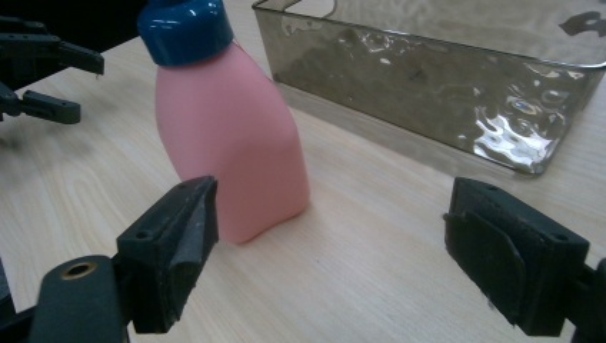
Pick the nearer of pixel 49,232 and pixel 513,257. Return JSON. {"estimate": "pixel 513,257"}
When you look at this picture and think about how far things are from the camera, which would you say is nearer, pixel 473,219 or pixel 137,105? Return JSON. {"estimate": "pixel 473,219"}
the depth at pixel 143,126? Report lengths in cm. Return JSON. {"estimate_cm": 31.9}
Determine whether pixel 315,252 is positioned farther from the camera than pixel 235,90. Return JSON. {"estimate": true}
